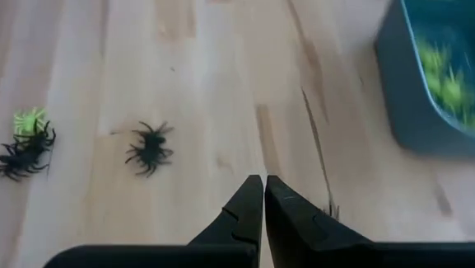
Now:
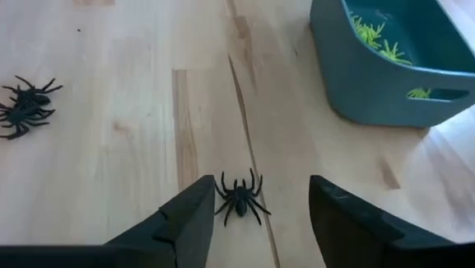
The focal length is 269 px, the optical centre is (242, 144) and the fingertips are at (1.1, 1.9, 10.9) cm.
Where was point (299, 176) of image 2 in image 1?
[365, 206]
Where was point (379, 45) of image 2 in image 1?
[444, 72]
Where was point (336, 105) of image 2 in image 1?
[400, 138]
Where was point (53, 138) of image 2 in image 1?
[175, 174]
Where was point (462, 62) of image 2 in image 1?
out of view
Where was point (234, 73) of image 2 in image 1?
[307, 106]
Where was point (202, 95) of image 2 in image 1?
[283, 130]
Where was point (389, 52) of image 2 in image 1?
[454, 80]
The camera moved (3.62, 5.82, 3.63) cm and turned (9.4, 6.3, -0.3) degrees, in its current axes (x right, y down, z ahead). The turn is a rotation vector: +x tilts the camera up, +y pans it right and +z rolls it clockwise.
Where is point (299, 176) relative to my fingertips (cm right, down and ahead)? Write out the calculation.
Same point in image 1: (365, 206)
Lens distortion: small
Corrected for the turn = (365, 206) rotated by (-9.4, -6.3, 0.3) degrees = (336, 251)
Shift in y = 251 - 176 = 75 px
Pixels from centre = 251 - 144 = 107 px
Depth = (focal length * move down - pixels from centre * move ahead) / shift = (269 * 5.82 - 107 * 3.63) / 75 = (1565.58 - 388.41) / 75 = 1177.17 / 75 = 15.7 cm
Right of the camera = (x - centre x) * depth / focal length = (299 - 242) * 15.7 / 269 = 3.3 cm
Down from the camera = (y - centre y) * depth / focal length = (176 - 144) * 15.7 / 269 = 1.9 cm
Offset = (right, down, depth) - fingertips = (3.3, 1.9, 15.7) - (1.1, 1.9, 10.9) = (2.2, 0.0, 4.8) cm
Between the fingers? no
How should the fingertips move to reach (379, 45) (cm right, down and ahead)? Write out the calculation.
Same point in image 1: (444, 72)
Lens distortion: small
Corrected for the turn = (444, 72) rotated by (-9.4, -6.3, 0.3) degrees = (397, 122)
Shift in y = 122 - 45 = 77 px
Pixels from centre = 122 - 144 = -22 px
Depth = (focal length * move down - pixels from centre * move ahead) / shift = (269 * 5.82 - (-22) * 3.63) / 77 = (1565.58 - (-79.86)) / 77 = 1645.44 / 77 = 21.4 cm
Right of the camera ~ 11.1 cm
Down from the camera ~ -7.9 cm
Offset = (right, down, depth) - fingertips = (11.1, -7.9, 21.4) - (1.1, 1.9, 10.9) = (10.0, -9.8, 10.5) cm
Between the fingers? no
